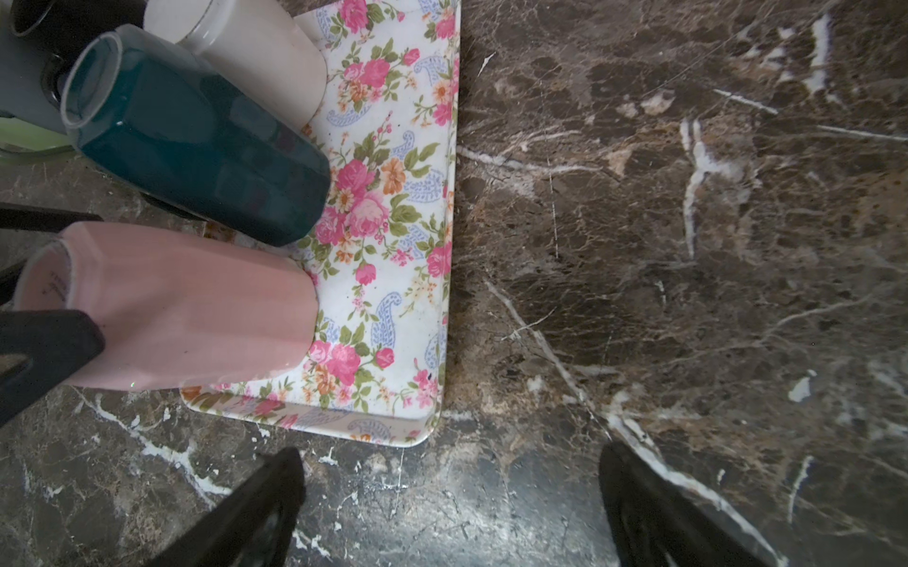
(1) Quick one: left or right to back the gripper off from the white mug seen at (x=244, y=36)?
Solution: right
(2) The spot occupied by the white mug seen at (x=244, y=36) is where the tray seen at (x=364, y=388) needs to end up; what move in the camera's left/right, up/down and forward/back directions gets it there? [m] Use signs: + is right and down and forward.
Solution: -0.072, -0.207, -0.009
